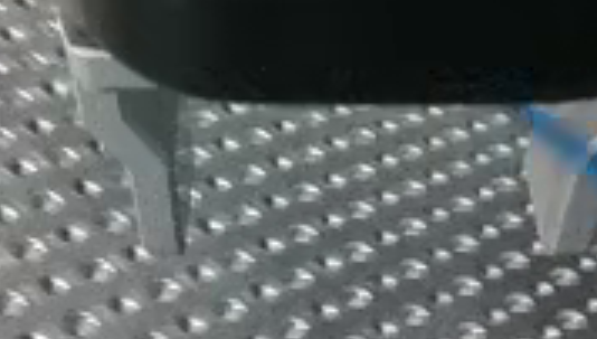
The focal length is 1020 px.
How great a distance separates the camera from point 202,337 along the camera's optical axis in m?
0.28

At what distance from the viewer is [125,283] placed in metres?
0.29

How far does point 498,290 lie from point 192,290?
0.11 m

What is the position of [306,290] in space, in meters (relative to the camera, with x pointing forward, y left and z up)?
(0.312, -0.003, -0.037)

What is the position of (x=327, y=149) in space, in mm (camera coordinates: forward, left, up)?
(364, -10, 7)

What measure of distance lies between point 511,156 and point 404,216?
7.3 centimetres

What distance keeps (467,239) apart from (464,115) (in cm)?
6.9

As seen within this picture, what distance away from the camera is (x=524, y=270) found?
0.36m

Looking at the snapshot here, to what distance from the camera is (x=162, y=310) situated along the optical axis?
28.6 centimetres

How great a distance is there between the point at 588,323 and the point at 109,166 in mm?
171

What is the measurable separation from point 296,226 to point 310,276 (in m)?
0.02

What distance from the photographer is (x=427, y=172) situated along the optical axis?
14.88 inches

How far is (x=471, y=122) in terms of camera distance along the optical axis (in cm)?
41.1

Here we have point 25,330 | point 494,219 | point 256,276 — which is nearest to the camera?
point 25,330

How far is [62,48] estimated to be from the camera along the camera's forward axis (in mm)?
349

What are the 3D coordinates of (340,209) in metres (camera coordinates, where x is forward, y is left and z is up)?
(0.344, -0.014, -0.014)

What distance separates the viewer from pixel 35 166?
30.8 cm

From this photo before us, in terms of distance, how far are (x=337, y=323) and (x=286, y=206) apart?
0.05 metres

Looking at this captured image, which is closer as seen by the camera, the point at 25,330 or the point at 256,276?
the point at 25,330

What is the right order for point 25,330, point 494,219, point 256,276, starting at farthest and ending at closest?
point 494,219 > point 256,276 > point 25,330

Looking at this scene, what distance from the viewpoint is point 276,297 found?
30.8 centimetres
